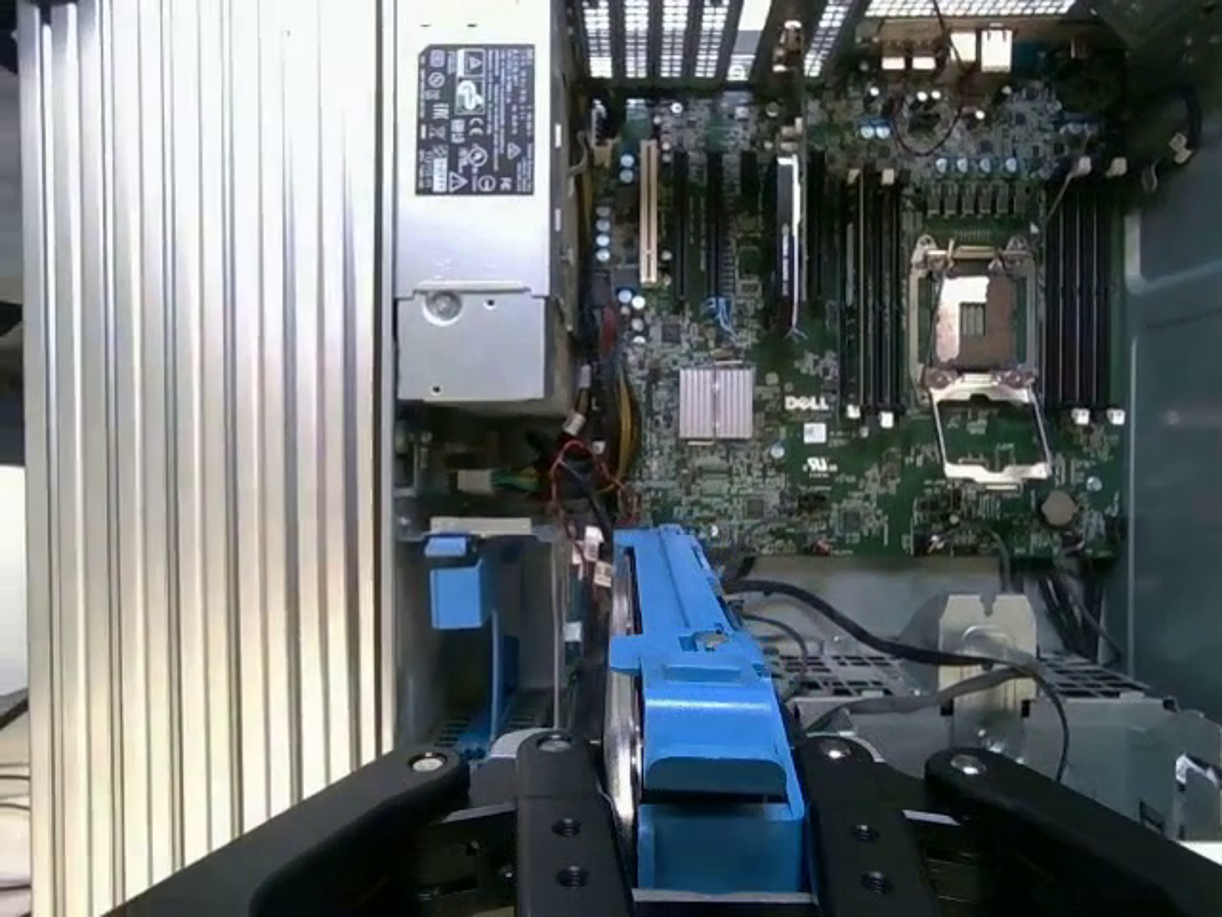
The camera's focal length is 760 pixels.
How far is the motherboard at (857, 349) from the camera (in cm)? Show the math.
Physical size ≈ 28.9 cm
Endpoints: (857, 83), (857, 553)
Apparent size = 553 − 83 = 470 px
Depth = focal length × physical size / apparent size = 760 × 28.9 / 470 = 46.7 cm
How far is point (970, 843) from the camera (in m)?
0.092
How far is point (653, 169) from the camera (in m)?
0.455
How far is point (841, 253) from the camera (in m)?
0.460
